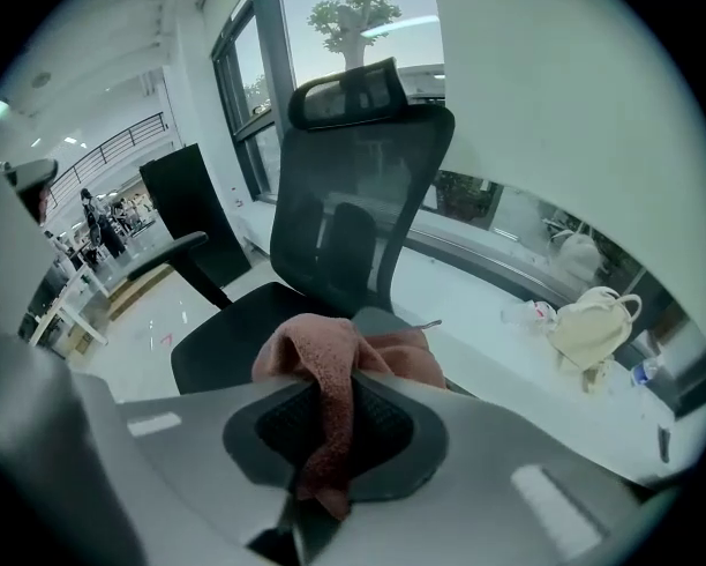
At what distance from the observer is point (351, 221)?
426 millimetres

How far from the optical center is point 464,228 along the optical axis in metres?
0.725

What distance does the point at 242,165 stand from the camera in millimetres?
1325

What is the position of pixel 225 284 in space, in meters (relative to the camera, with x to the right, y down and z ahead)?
(-1.076, 0.016, 1.265)

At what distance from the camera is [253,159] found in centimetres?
134.9

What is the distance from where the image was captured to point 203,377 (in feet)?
1.110

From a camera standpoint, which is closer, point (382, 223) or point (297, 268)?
point (382, 223)

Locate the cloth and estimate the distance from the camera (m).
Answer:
[331, 378], 0.090 m

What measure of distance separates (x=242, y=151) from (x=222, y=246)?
39.18 inches

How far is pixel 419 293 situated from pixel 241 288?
4.329 feet

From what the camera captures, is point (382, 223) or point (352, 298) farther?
point (352, 298)

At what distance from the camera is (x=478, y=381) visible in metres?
0.380

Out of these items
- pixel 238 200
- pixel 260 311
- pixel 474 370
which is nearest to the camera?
pixel 474 370

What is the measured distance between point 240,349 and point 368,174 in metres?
0.571

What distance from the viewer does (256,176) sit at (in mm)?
1470

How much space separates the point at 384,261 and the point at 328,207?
21.9 centimetres

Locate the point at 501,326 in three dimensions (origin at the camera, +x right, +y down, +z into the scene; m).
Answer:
(0.475, 0.138, 0.458)

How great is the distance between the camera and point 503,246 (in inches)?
23.61
